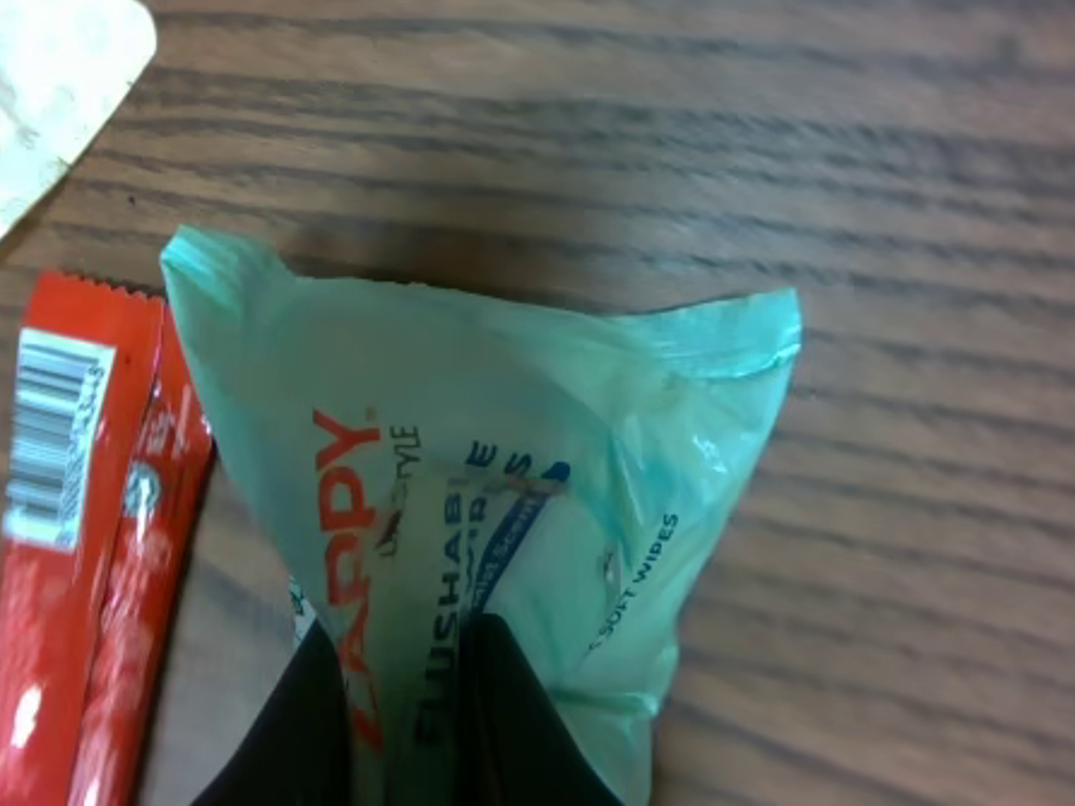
the barcode label z distance from camera (millimetres): 120
range the teal packet @ (491,448) to the long red stick packet @ (111,436) (millimetres): 59
longest side of the barcode label (millimetres): 33
